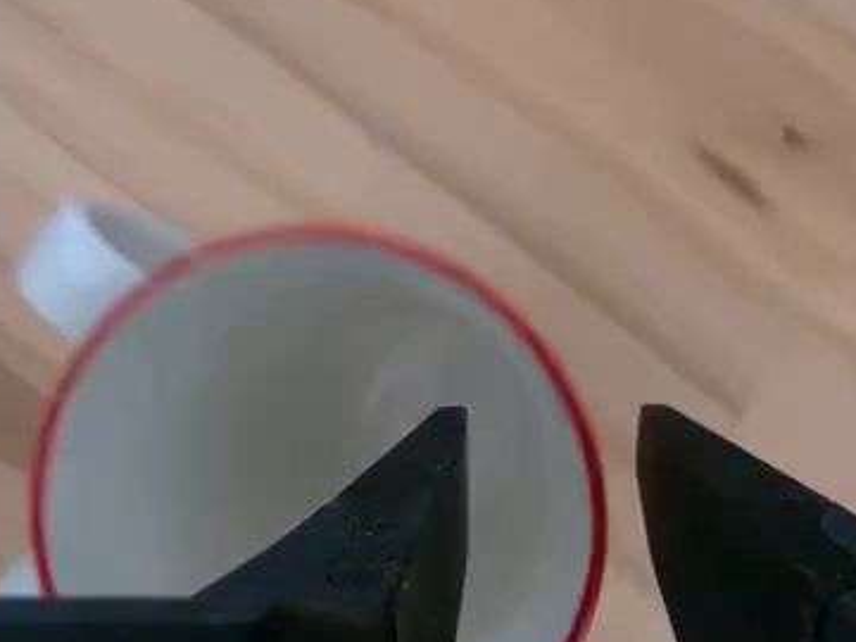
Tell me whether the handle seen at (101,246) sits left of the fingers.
yes

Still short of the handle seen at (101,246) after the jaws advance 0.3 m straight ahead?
no

